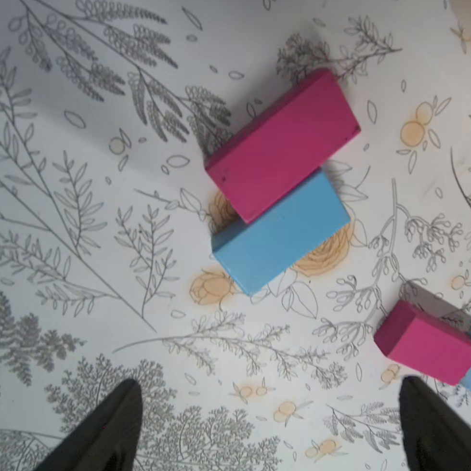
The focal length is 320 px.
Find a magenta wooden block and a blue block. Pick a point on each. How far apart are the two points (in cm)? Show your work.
Magenta wooden block: at (307, 124), depth ≈ 12.8 cm
Blue block: at (259, 249), depth ≈ 14.1 cm
Offset in the image plane ≈ 5.1 cm
Depth offset = 14.1 - 12.8 = 1.3 cm
Straight-line distance = √(offset in the image plane² + depth offset²) = √(5.1² + 1.3²) = 5.3 cm
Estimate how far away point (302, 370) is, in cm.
18.7
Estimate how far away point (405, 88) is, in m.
0.15
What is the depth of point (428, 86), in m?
0.15
